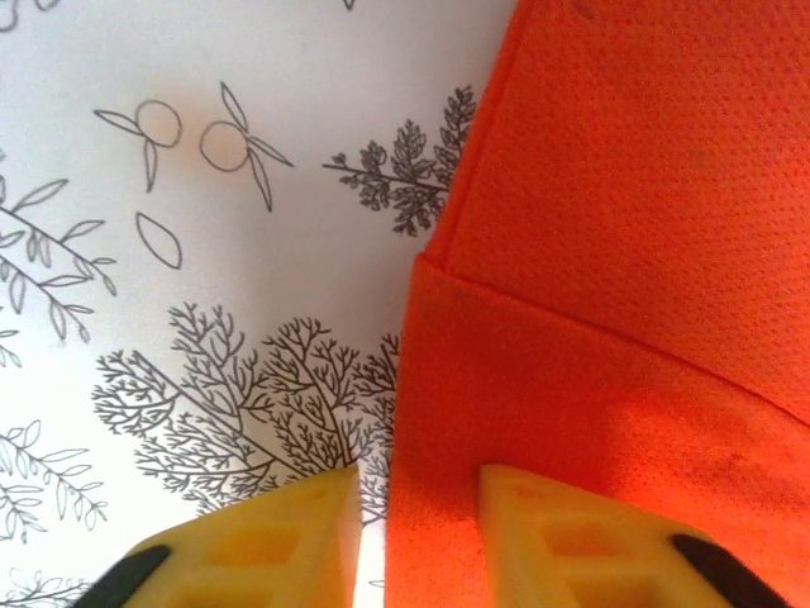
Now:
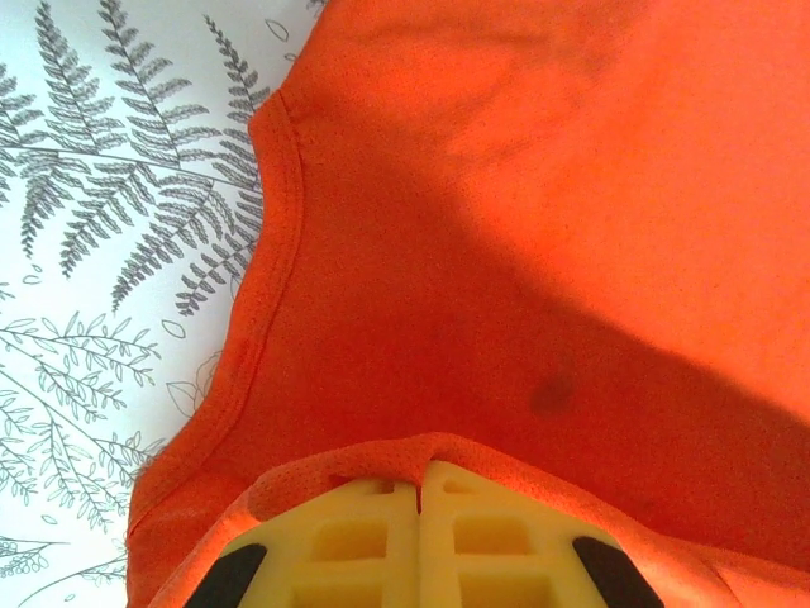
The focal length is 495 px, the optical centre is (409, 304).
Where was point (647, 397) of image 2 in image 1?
out of view
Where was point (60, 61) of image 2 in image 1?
out of view
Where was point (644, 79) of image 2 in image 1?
out of view
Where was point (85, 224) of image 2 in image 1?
out of view
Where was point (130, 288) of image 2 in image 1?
out of view
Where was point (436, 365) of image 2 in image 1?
out of view
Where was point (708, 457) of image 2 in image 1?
out of view
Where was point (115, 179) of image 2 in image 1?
out of view
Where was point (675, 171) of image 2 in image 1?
out of view
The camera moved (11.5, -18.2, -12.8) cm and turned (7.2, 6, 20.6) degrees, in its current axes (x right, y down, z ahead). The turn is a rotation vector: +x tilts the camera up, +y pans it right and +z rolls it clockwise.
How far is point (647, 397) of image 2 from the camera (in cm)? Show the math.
In image 1: out of view, so can't triangulate
Depth ≈ 20.4 cm
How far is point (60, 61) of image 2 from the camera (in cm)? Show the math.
In image 1: out of view, so can't triangulate
Depth ≈ 15.2 cm
